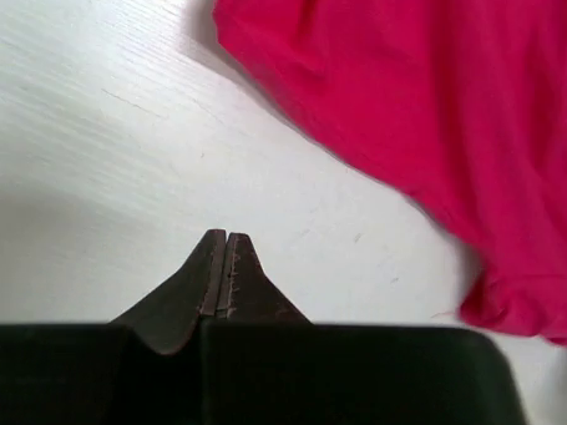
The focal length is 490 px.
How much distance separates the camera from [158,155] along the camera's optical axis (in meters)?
0.25

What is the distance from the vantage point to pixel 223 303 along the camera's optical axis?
0.294ft

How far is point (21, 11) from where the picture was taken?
7.80 inches

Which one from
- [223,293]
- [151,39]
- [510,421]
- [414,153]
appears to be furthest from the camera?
[414,153]

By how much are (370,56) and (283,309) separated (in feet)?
0.73

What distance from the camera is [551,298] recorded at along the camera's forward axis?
417 mm

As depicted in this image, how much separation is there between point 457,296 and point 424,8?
0.22 metres

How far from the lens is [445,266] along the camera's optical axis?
0.37 metres

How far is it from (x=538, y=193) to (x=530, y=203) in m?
0.01

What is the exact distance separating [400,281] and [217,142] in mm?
175

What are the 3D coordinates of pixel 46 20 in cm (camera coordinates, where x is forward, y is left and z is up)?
(20.3, 10.4, 8.5)

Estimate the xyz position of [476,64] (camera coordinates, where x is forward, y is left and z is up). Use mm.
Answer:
(310, -120, 93)

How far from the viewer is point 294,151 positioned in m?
0.28

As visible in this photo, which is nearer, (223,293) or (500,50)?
(223,293)

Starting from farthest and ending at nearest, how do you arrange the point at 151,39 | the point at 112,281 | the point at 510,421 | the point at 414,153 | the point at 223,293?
1. the point at 414,153
2. the point at 112,281
3. the point at 151,39
4. the point at 223,293
5. the point at 510,421

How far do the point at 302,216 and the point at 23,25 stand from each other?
0.591 ft

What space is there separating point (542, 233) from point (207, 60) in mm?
293

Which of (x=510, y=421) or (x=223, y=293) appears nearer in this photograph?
(x=510, y=421)

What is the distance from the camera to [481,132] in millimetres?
332

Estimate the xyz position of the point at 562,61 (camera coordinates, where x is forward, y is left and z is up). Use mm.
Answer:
(341, -190, 103)

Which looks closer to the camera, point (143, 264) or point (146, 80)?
point (146, 80)

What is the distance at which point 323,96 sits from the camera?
274 mm

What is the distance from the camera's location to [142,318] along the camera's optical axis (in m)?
0.08
